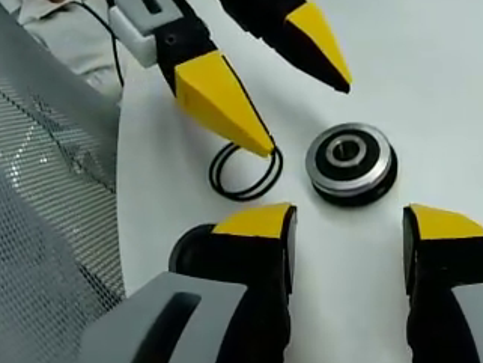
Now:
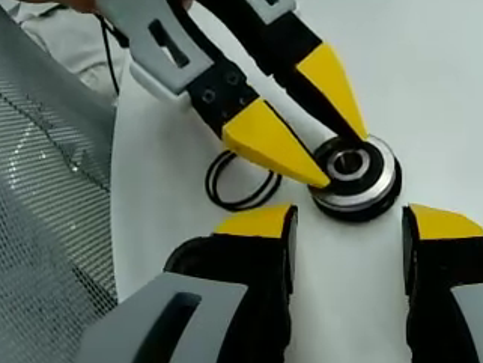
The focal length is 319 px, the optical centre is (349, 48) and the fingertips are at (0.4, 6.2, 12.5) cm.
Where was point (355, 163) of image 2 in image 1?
[353, 150]
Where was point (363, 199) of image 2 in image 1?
[360, 184]
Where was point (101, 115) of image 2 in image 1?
[106, 117]
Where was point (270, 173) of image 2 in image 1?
[270, 164]
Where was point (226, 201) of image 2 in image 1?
[229, 190]
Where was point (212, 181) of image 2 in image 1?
[216, 173]
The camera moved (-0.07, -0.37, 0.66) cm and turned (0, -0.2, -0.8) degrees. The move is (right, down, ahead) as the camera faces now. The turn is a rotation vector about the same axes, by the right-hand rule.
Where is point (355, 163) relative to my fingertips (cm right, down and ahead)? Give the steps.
Same point in image 1: (353, 150)
Lens distortion: too large to triangulate
Depth by eye ≈ 13.7 cm
Right of the camera ≈ 0.3 cm
Down from the camera ≈ 5.2 cm
From the fingertips = (right, down, depth) − fingertips = (0.3, 5.2, 13.7) − (0.4, 6.2, 12.5) = (-0.1, -1.0, 1.2) cm
Between the fingers? maybe
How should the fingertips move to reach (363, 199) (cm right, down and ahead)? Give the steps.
Same point in image 1: (360, 184)
Lens distortion: too large to triangulate
Depth by eye ≈ 12.4 cm
Right of the camera ≈ 0.6 cm
Down from the camera ≈ 6.4 cm
From the fingertips = (right, down, depth) − fingertips = (0.6, 6.4, 12.4) − (0.4, 6.2, 12.5) = (0.2, 0.2, -0.1) cm
Between the fingers? yes
